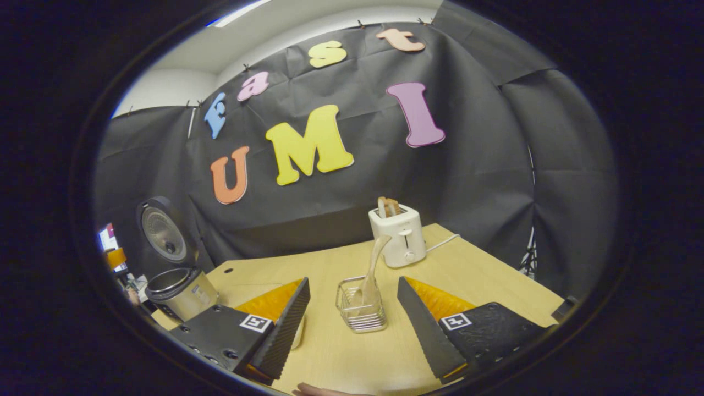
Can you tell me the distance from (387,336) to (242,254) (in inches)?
38.10

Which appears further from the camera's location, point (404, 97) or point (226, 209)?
point (226, 209)

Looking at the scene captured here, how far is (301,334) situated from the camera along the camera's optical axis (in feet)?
0.907

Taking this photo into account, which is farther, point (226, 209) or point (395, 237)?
point (226, 209)

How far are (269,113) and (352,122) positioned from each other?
44.2 centimetres

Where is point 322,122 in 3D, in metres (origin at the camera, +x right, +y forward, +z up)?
(-0.110, 0.660, 0.432)

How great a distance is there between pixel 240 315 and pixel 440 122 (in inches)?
31.35

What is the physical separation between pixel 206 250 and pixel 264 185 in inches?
29.37

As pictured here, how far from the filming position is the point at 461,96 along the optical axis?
1.611ft

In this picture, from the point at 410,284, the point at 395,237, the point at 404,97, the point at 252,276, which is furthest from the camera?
the point at 252,276

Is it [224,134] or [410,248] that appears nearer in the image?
[410,248]

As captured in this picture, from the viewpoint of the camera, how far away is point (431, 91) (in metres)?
0.521

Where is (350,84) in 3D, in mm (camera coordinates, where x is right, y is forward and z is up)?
(3, 599, 640)

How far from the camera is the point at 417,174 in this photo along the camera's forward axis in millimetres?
648

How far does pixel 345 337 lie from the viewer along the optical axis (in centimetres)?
26.9

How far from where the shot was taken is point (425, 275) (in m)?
0.420

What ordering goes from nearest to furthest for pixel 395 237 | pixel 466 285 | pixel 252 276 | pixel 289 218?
pixel 466 285 → pixel 395 237 → pixel 252 276 → pixel 289 218

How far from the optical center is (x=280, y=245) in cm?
83.5

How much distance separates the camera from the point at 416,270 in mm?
456

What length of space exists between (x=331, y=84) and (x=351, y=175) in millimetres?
507

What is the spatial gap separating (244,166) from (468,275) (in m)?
1.047

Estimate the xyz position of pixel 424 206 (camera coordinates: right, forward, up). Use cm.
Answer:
(30.7, 69.3, 3.9)

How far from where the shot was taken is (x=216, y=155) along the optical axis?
831 millimetres
